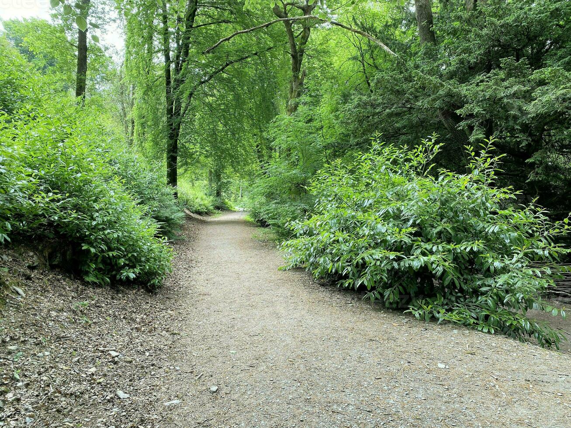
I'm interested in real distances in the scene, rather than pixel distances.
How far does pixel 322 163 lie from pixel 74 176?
7.16m

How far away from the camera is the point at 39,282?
10.0 feet

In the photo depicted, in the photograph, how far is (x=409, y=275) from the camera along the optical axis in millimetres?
4090

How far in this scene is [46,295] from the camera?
296cm

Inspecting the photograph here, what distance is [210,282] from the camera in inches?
223

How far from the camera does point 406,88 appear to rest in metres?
6.72

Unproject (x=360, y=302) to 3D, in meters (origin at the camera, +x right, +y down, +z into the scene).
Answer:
(1.14, 1.33, 4.53)

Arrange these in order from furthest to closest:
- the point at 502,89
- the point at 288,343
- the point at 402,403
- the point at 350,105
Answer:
the point at 350,105 > the point at 502,89 > the point at 288,343 > the point at 402,403

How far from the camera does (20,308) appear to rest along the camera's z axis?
2566 mm

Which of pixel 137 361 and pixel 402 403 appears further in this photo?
pixel 137 361

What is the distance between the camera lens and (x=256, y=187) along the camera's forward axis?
11.2 m

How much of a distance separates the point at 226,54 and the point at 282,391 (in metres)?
13.6

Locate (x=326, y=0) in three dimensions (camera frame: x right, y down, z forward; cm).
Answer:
(74, -389, 545)

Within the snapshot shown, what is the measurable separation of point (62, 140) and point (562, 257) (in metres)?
10.5

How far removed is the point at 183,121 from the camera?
1334cm

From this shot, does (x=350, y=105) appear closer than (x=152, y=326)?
No

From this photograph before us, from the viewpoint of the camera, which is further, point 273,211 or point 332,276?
point 273,211

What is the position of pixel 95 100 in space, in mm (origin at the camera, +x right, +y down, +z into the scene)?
(-9155, -5461, 14406)

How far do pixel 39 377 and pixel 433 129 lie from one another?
8457 millimetres

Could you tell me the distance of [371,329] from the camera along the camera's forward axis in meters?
3.51

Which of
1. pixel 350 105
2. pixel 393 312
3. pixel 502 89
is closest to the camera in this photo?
pixel 393 312

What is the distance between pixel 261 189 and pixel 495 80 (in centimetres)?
731

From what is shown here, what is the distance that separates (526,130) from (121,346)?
7.56 metres
